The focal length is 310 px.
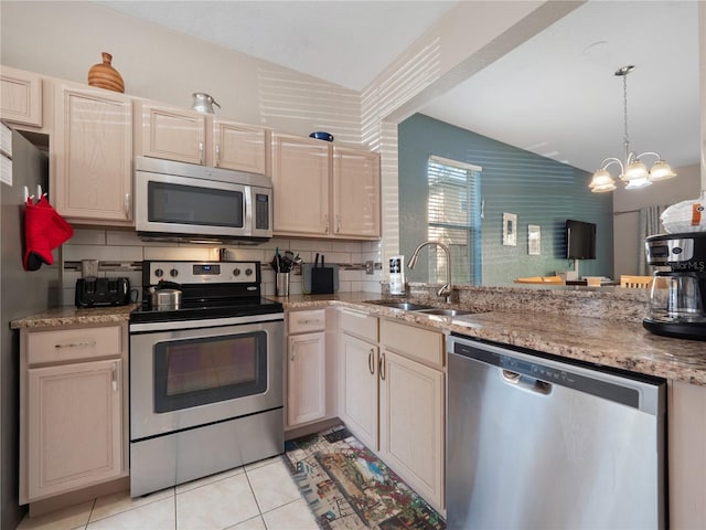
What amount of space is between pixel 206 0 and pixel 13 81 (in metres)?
1.14

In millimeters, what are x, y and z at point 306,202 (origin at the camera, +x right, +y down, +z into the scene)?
(-349, -464, 2342)

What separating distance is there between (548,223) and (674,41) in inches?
119

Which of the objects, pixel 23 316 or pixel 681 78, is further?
pixel 681 78

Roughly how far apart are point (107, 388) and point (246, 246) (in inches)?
47.3

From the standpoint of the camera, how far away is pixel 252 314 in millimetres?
1748

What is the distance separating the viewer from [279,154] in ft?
7.35

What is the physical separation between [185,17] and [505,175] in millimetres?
3898

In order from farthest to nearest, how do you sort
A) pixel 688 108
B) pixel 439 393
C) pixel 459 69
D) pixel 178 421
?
pixel 688 108
pixel 459 69
pixel 178 421
pixel 439 393

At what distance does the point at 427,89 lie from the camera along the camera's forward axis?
2127mm

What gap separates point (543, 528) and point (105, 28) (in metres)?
3.30

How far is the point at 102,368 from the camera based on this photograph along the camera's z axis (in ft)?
4.72

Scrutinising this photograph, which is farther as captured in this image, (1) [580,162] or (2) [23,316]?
(1) [580,162]

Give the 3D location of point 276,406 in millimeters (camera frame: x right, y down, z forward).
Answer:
(-446, 825, 1830)

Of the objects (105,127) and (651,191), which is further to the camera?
(651,191)

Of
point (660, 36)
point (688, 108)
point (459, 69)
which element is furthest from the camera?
point (688, 108)

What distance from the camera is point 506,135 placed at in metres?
4.06

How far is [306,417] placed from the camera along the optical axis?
1.98m

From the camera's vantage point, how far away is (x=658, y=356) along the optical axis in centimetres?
70

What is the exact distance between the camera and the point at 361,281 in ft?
9.29

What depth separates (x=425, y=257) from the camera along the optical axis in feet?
10.8

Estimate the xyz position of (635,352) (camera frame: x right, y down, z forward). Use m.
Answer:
(0.66, 0.20, 0.73)

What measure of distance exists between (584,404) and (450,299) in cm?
107
